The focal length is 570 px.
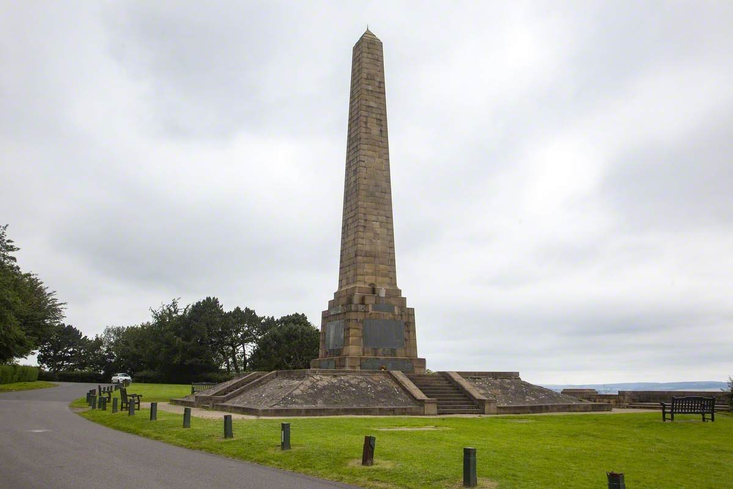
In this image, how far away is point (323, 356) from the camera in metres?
29.2

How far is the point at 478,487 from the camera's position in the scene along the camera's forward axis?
8797 millimetres

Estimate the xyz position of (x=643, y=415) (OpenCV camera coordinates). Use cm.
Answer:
(1071, 662, 2197)

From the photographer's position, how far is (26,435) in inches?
624

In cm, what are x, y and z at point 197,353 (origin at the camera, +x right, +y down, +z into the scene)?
(-1886, 1217, 6344)

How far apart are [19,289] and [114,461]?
4346 centimetres

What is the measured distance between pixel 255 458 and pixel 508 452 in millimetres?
5297

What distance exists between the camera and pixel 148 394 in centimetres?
3769

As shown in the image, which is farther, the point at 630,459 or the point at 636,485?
the point at 630,459

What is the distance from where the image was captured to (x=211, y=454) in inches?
500

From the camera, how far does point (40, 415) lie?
22.2 meters

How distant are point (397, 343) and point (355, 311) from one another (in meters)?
2.72

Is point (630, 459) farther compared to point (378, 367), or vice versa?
point (378, 367)

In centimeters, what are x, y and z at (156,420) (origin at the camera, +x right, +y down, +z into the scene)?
(-690, 577, 1867)

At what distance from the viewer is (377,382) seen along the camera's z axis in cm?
2427

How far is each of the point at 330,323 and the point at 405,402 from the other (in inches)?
301

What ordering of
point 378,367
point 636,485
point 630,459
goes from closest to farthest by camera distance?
1. point 636,485
2. point 630,459
3. point 378,367

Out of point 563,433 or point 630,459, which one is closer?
point 630,459

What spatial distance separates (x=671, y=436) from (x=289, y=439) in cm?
1004

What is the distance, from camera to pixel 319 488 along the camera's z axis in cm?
914

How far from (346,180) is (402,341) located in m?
9.07

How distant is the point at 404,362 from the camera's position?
27203 millimetres

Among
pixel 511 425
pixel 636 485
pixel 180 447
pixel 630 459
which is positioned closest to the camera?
pixel 636 485
